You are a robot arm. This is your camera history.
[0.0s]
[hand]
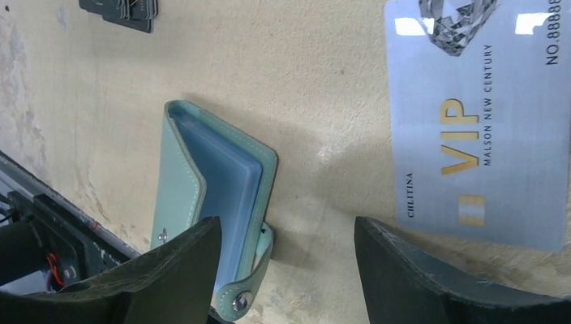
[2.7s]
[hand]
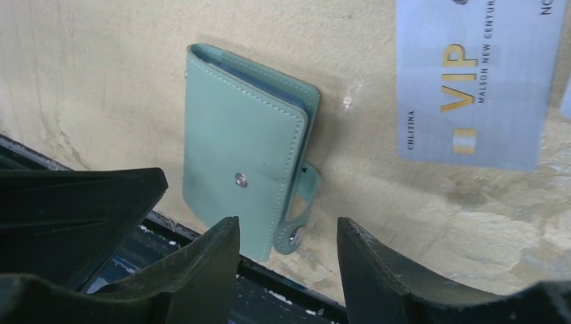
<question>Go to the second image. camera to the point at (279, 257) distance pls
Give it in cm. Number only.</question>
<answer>24</answer>
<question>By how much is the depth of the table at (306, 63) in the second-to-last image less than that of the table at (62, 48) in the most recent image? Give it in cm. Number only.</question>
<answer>11</answer>
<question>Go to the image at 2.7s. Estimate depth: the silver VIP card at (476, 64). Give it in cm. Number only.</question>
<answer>13</answer>
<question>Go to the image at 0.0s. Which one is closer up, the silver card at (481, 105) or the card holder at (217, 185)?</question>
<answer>silver card</answer>
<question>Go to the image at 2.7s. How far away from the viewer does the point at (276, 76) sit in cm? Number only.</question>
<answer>17</answer>
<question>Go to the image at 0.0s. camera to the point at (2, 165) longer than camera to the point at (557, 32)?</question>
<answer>yes</answer>
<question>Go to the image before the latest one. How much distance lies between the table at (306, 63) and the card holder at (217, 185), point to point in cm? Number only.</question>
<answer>8</answer>
